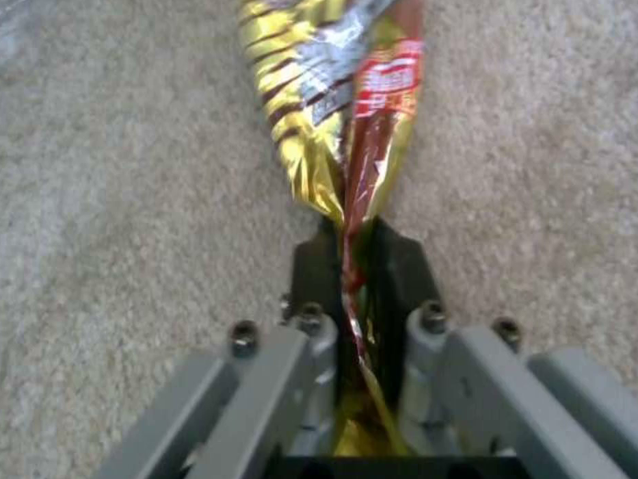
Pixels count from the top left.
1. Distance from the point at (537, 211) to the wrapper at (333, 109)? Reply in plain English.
The actual distance between the wrapper at (333, 109) and the point at (537, 211) is close to 3.2 in.
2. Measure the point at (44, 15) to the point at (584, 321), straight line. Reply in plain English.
A straight line from the point at (44, 15) to the point at (584, 321) would be 9.4 in long.
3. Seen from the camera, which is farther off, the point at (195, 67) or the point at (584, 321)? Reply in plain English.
Looking at the point at (195, 67) and the point at (584, 321), the one further back is the point at (195, 67).
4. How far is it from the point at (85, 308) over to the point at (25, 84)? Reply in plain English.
In the real scene, the point at (85, 308) and the point at (25, 84) are separated by 3.2 in, point to point.
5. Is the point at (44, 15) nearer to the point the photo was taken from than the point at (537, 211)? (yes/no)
No.
